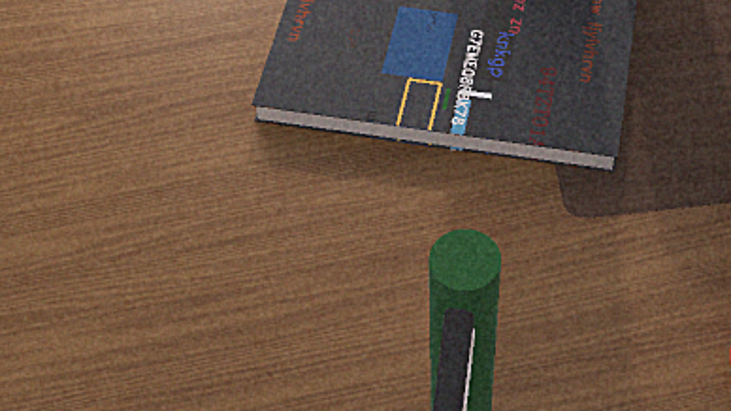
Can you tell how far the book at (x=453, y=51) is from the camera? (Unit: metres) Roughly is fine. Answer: 0.84 m
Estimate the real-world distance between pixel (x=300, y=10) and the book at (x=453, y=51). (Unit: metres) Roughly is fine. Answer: 0.10 m
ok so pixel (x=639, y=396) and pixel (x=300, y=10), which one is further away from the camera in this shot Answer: pixel (x=300, y=10)
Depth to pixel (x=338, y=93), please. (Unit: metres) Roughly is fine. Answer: 0.83 m
